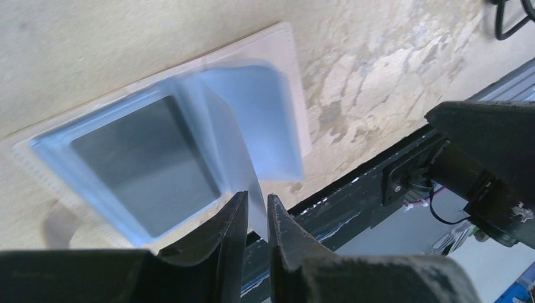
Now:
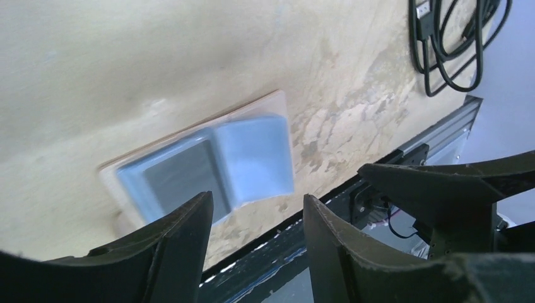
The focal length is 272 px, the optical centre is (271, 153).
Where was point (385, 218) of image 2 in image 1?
[425, 197]
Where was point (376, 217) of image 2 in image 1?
[416, 196]
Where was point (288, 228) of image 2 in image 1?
[304, 212]
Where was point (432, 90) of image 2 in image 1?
[504, 30]
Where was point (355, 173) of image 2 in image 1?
[391, 143]
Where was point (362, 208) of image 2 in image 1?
[398, 187]
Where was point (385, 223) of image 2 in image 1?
[425, 203]
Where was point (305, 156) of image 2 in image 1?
[323, 121]
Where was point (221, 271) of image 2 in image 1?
hidden
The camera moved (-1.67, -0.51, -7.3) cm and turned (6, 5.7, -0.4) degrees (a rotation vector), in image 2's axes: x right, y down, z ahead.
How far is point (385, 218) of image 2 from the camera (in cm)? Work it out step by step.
In image 1: (425, 197)
Lens distortion: small
With the camera's turn undone = (425, 197) rotated by (-6, -5.7, 0.4) degrees = (394, 225)
Disparity in x = 394 - 385 = 9 px, too small to triangulate
Depth ≈ 50.0 cm
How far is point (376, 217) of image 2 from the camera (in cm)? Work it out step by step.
In image 1: (416, 196)
Lens distortion: small
With the camera's turn undone = (416, 196) rotated by (-6, -5.7, 0.4) degrees = (385, 224)
Disparity in x = 385 - 376 = 9 px, too small to triangulate
Depth ≈ 48.2 cm
